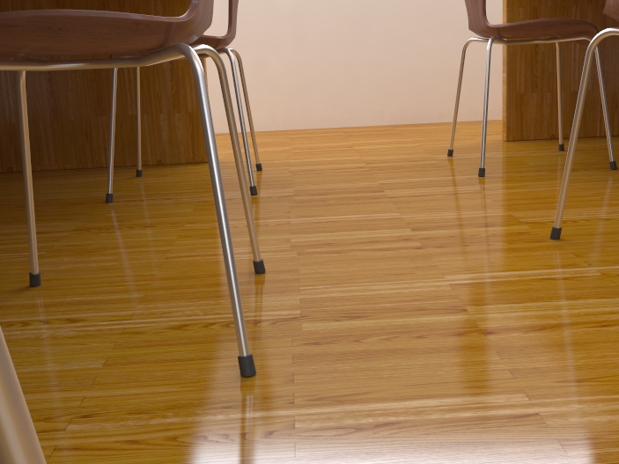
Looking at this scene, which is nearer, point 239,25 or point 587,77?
point 587,77

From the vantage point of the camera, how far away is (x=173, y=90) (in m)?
2.53

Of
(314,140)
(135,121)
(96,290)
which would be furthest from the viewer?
(314,140)

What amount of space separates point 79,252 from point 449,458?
0.98 metres

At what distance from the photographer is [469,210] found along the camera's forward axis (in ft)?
5.44

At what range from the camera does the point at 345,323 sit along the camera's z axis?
1.02 metres

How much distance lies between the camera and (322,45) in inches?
135

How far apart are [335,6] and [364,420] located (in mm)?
2891

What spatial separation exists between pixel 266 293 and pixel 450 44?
2.56m

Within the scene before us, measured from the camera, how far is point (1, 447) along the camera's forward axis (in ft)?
0.76

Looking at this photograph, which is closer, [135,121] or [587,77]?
[587,77]

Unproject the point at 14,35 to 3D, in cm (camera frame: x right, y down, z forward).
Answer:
(-31, -21, 82)

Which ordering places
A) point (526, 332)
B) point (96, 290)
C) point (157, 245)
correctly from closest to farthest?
point (526, 332), point (96, 290), point (157, 245)

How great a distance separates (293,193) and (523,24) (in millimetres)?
744

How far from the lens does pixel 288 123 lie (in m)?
3.51

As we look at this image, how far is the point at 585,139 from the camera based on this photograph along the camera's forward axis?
271 centimetres

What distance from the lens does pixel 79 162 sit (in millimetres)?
2572

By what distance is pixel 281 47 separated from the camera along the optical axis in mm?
3434

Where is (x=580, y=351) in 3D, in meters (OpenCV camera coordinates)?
(0.31, 0.14, 0.89)

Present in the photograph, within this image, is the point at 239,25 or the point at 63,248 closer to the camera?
the point at 63,248

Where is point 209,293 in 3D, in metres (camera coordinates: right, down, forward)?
(-0.15, 0.09, 1.18)

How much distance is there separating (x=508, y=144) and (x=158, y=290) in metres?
1.77

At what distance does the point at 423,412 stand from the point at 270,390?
0.17 meters
